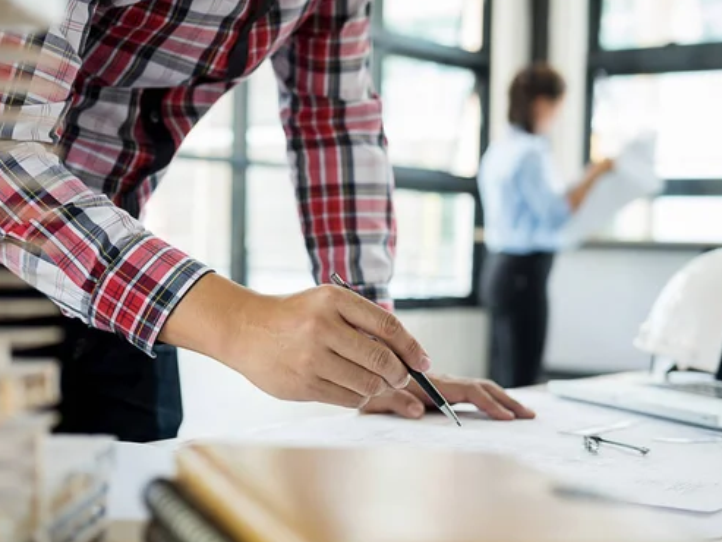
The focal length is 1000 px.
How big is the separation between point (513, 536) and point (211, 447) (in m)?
0.17

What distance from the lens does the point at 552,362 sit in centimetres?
501

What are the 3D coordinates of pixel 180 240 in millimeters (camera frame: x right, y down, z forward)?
(-620, -103, 3438)

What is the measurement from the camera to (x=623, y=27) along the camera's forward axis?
16.4ft

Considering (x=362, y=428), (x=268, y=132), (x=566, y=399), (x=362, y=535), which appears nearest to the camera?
(x=362, y=535)

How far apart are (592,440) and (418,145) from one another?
3.72 metres

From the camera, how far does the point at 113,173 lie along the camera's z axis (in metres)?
1.27

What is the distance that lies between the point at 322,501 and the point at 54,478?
132mm

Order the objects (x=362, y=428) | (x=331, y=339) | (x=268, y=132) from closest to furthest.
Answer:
(x=331, y=339)
(x=362, y=428)
(x=268, y=132)

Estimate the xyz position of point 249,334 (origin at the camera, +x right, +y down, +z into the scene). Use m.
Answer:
(-0.09, 0.05, 0.83)

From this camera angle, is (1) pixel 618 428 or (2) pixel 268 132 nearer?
(1) pixel 618 428

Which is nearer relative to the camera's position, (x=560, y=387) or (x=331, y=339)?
(x=331, y=339)

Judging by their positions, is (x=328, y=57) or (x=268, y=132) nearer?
(x=328, y=57)

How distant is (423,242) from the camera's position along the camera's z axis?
15.5 ft

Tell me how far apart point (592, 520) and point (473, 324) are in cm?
462

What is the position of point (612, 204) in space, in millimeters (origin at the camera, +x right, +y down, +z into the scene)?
(1033, -273, 4074)

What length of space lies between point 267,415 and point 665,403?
99.8 inches

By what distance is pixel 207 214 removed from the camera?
11.7 ft

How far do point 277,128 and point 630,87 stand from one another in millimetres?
2077

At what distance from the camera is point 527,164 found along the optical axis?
3.84 metres

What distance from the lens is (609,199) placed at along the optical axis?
4.06 m

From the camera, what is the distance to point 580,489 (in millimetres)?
405

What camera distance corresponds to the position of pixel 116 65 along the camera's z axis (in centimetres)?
117
